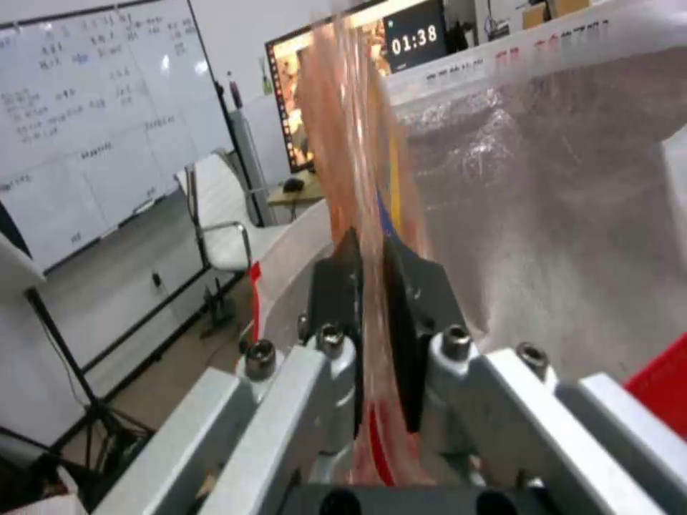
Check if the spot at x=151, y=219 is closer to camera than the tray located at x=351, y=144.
No
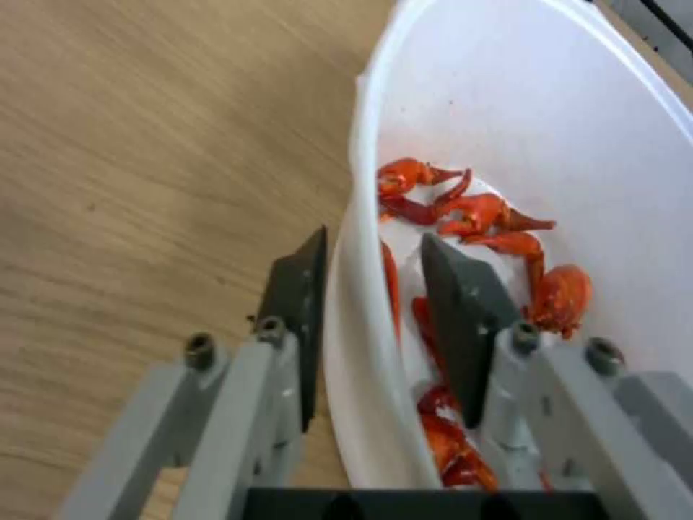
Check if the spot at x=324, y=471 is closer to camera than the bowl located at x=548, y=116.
Yes
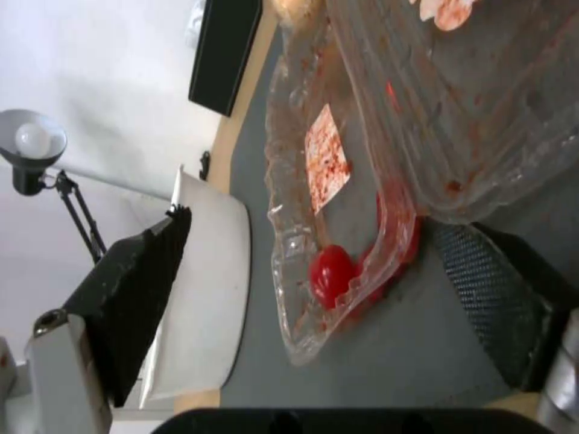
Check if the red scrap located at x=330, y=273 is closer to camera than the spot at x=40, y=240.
Yes
